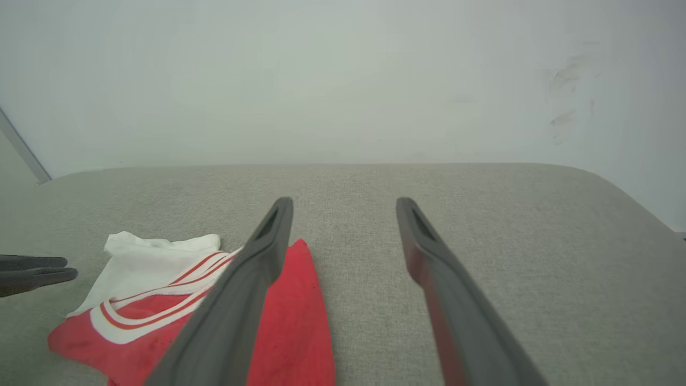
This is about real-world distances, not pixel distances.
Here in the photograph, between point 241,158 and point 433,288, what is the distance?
2.191ft

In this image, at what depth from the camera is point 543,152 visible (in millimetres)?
567

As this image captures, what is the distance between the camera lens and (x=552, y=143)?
0.555 meters

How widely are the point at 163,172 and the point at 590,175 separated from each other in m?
0.751

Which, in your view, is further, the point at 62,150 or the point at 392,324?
the point at 62,150

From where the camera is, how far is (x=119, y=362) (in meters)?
0.177

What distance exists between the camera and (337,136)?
0.610 metres

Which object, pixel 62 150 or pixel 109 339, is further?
pixel 62 150

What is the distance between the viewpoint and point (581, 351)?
186mm

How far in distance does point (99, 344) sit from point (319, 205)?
24.8cm

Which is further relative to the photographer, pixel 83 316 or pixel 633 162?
pixel 633 162

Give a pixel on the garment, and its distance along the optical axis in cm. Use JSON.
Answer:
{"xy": [144, 310], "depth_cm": 20.9}

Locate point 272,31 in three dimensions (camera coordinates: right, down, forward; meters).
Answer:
(-0.137, -0.311, 0.512)

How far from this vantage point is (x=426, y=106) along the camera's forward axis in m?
0.550

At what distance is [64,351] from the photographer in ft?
0.659

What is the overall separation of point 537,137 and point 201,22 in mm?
739

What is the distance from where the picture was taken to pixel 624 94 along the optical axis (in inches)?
19.19

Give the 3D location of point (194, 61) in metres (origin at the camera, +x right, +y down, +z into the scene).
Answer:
(-0.320, -0.279, 0.560)
